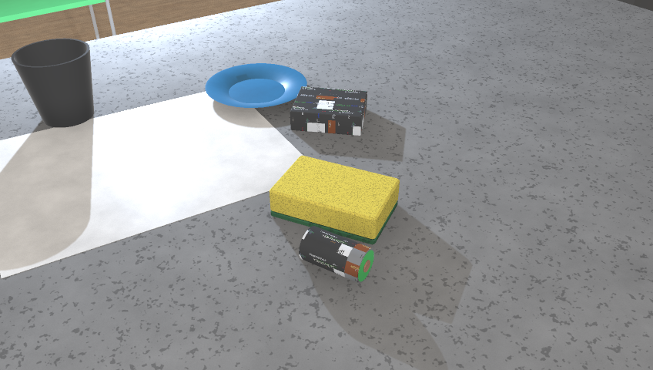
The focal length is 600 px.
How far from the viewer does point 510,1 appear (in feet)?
3.838

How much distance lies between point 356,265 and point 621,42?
0.737 metres

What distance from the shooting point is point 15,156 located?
0.706 metres

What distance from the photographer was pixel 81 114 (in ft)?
2.501

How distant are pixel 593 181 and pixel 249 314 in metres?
0.413

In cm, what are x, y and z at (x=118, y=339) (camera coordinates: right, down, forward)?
(-16.8, 12.5, 48.2)

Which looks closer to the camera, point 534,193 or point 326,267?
point 326,267

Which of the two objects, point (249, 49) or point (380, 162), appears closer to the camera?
point (380, 162)

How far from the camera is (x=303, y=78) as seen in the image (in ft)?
2.783

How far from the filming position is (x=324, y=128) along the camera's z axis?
0.747 m

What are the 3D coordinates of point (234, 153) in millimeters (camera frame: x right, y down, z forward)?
(-110, -37, 711)

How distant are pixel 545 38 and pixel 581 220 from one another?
0.506 meters

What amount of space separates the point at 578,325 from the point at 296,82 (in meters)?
0.503

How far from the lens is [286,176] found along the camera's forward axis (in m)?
0.613

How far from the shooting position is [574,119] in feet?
2.563

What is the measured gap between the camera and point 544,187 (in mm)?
655
